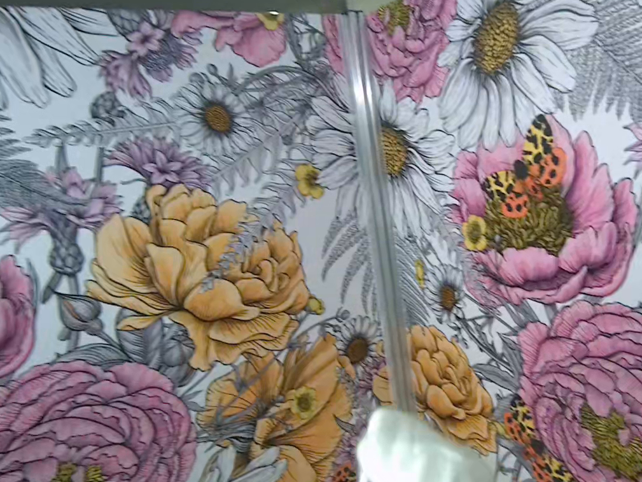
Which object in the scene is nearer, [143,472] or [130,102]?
[130,102]

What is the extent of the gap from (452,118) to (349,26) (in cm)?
29.2

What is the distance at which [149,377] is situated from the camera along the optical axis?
0.768 meters

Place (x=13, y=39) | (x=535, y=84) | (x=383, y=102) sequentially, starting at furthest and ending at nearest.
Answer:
(x=383, y=102)
(x=13, y=39)
(x=535, y=84)

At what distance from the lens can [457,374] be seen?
81.9 centimetres

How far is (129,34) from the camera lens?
2.265 feet

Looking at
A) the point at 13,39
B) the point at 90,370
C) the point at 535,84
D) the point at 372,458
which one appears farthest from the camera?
the point at 90,370

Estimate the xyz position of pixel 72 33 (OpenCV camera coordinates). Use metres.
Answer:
(-0.331, -0.271, 0.663)

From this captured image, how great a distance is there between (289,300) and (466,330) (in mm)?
339

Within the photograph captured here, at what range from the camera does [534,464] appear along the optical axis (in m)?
0.678

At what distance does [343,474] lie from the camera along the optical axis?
3.155 feet

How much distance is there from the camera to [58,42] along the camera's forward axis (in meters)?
0.658

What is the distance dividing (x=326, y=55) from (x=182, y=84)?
26.3 centimetres

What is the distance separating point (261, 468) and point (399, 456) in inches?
34.71

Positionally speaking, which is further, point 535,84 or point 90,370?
point 90,370

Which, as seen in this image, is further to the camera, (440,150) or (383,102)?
(383,102)

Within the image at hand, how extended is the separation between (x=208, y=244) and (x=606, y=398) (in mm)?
654

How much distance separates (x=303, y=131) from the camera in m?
0.824

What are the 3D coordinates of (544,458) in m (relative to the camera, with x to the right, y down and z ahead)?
(0.367, 0.334, 0.655)

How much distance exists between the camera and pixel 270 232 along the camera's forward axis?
0.821 metres

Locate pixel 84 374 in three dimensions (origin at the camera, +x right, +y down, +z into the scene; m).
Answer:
(-0.338, 0.183, 0.728)

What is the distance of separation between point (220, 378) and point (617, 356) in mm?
644

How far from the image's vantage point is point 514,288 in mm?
637
